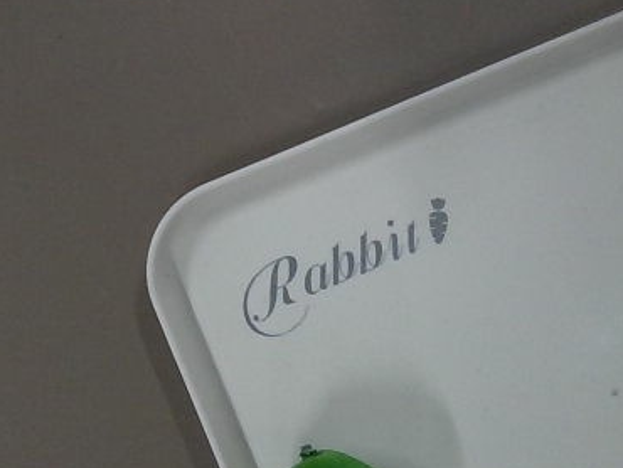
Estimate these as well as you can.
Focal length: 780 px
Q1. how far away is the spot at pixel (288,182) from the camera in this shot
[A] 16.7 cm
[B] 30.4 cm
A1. B

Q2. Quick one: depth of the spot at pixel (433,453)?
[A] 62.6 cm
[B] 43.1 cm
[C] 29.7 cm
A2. C

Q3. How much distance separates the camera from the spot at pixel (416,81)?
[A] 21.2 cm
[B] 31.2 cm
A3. B

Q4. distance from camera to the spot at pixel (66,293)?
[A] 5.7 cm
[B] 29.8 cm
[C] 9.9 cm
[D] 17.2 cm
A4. B

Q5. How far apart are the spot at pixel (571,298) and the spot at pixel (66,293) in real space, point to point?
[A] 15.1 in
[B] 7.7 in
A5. B

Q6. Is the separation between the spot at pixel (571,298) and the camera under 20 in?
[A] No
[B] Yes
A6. B

